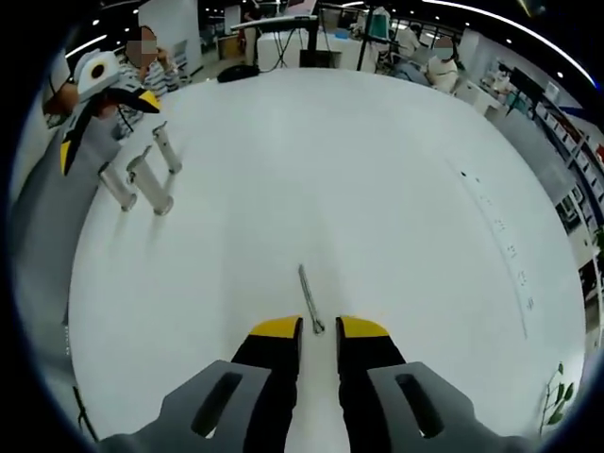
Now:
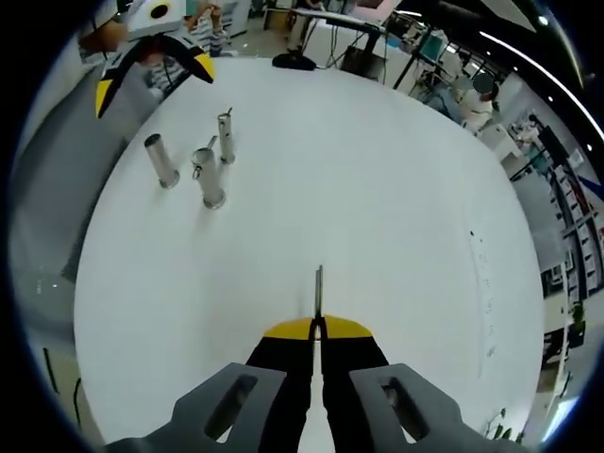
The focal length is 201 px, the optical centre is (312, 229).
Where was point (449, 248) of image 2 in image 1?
[442, 196]
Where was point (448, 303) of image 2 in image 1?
[460, 258]
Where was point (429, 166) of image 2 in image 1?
[395, 123]
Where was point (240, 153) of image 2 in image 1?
[187, 162]
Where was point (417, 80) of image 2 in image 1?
[377, 64]
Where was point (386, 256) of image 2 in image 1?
[358, 218]
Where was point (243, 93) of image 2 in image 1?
[191, 113]
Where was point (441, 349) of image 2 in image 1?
[468, 318]
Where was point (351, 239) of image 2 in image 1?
[308, 208]
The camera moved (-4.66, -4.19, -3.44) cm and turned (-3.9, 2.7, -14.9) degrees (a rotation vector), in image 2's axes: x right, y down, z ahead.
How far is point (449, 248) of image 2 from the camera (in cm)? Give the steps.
Same point in image 1: (442, 196)
Lens distortion: too large to triangulate
Estimated depth: about 24.4 cm
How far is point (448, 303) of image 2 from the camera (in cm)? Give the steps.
Same point in image 1: (460, 258)
Lens distortion: too large to triangulate
Estimated depth: about 20.6 cm
